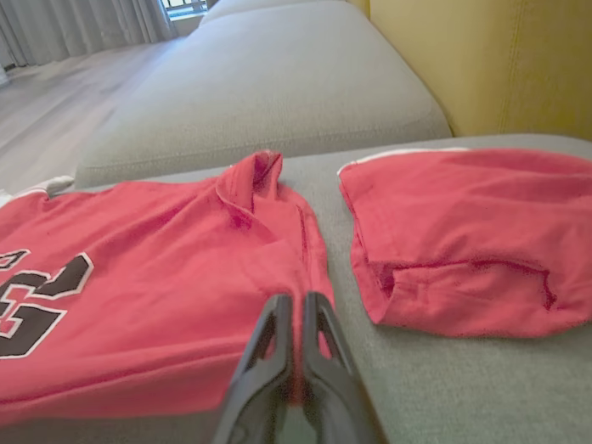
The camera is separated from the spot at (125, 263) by 27 centimetres.
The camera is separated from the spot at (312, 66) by 75 centimetres.
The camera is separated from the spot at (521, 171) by 25 centimetres.
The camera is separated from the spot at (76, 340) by 19 centimetres.
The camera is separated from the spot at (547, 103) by 50 centimetres.
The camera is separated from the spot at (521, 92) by 51 centimetres.
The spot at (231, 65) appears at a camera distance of 82 centimetres.
